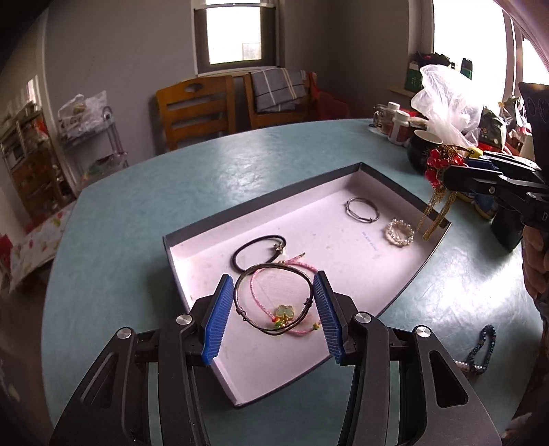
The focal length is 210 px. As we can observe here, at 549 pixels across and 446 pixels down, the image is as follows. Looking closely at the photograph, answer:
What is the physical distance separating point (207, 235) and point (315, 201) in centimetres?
15.3

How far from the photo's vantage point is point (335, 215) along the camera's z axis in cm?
26.8

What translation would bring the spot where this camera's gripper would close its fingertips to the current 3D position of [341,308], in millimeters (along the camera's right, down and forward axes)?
(29, 1, -46)

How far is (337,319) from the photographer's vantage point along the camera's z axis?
0.078 metres

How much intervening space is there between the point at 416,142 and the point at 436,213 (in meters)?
0.222

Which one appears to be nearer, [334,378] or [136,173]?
[334,378]

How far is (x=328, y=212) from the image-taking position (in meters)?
0.272

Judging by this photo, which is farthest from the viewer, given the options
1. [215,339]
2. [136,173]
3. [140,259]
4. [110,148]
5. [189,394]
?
[110,148]

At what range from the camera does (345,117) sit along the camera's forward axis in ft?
3.375

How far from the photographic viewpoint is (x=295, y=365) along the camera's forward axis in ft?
0.465

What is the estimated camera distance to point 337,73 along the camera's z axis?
1.093 metres

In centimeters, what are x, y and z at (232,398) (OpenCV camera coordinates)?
(-2.6, 10.3, 9.4)

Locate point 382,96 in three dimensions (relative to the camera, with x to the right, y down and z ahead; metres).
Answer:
(0.585, -0.713, 0.881)

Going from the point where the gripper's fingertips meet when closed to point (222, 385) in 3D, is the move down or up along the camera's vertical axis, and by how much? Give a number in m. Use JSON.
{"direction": "down", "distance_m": 0.062}

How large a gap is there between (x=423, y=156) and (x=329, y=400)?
444 millimetres

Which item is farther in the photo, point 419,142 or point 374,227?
point 419,142

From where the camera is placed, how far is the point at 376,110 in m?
0.494

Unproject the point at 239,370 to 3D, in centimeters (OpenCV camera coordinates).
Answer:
(-2.8, 11.4, 13.9)

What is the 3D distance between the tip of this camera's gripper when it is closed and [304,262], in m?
0.091

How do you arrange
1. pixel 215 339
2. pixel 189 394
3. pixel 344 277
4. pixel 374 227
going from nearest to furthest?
pixel 189 394, pixel 215 339, pixel 344 277, pixel 374 227

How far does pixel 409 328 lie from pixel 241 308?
0.162 meters

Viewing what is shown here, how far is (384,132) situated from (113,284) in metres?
0.699

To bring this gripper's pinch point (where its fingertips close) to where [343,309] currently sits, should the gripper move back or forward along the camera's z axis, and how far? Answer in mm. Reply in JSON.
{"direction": "back", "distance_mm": 47}

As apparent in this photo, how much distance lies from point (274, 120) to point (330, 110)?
33.0 centimetres

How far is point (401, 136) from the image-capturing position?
454mm

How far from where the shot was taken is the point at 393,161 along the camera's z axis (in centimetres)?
39.8
